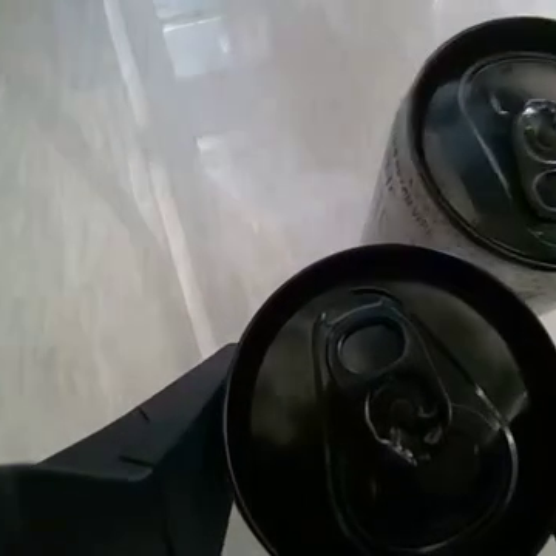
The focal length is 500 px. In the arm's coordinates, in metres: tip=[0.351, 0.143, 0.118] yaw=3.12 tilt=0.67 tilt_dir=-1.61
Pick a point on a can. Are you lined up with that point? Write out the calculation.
Can: pixel (396, 400)
Spot straight below the gripper: (383, 366)
Gap right in the image: about -0.002 m
Gap up in the image: about -0.009 m
Image right, in the arm's axes = (cos(yaw), sin(yaw)) = (cos(3.12), sin(3.12)) = (-1.000, 0.022)
Image up, in the arm's axes = (-sin(yaw), cos(yaw)) = (-0.022, -1.000)
Move = gap right * image right + gap up * image up = -0.002 * (-1.000, 0.022) + (-0.009) * (-0.022, -1.000) = (0.002, 0.009) m
New position = tip + move = (0.351, 0.143) + (0.002, 0.009) = (0.353, 0.152) m
Distance to move = sqrt(0.002^2 + 0.009^2) = 0.009 m
Lined up (within 0.02 m)? 0.009 < 0.02, so yes
